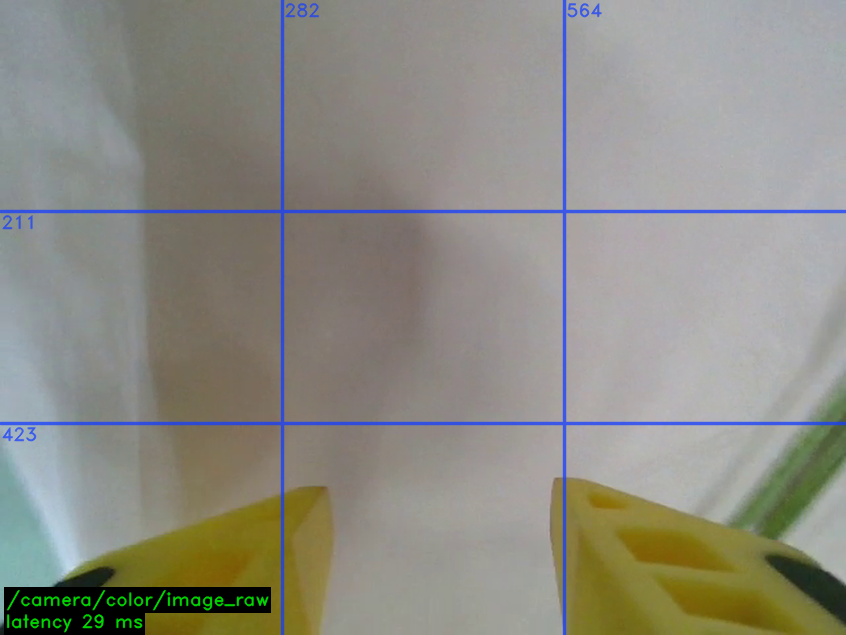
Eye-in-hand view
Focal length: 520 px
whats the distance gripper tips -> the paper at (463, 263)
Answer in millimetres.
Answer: 53 millimetres
